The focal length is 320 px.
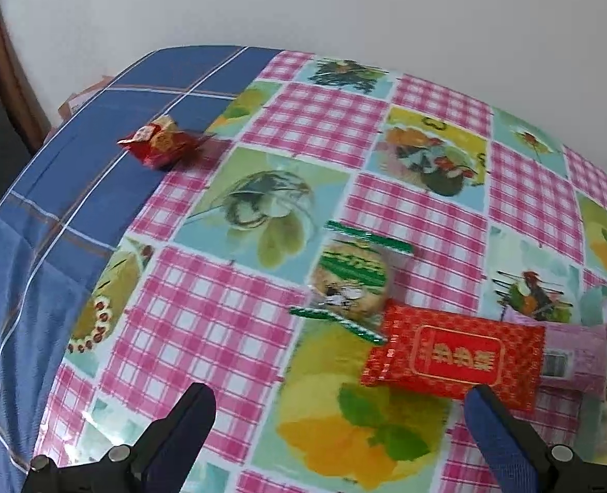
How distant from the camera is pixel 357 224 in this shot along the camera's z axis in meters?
0.248

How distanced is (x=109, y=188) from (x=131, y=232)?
0.251ft

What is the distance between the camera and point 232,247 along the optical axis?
0.778 feet

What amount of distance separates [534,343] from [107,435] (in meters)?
0.301

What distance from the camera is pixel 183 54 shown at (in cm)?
44.3

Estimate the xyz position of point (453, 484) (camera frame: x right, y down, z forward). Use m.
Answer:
(0.093, 0.149, 0.143)

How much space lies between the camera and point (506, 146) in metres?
0.304

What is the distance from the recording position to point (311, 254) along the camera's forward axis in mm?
233

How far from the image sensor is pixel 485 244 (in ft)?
0.781

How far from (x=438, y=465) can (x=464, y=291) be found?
0.129m

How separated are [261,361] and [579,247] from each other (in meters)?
0.322

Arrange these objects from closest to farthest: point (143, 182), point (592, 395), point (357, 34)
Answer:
point (592, 395) → point (143, 182) → point (357, 34)

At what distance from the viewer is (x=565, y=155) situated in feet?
1.017

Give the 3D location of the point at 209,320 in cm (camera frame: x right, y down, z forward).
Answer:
(-6.5, 4.9, 20.8)

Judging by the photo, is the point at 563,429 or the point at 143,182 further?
the point at 143,182

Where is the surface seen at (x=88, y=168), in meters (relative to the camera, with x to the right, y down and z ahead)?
(-0.249, -0.100, 0.301)

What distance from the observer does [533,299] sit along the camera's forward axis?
0.697 feet

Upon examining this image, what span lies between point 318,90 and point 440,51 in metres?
0.171

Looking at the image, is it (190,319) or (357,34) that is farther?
(357,34)

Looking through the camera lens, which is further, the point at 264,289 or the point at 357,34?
the point at 357,34

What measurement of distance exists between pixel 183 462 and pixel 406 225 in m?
0.225

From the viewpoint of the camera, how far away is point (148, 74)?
0.414 meters

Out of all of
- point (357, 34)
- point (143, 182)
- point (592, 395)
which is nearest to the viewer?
point (592, 395)
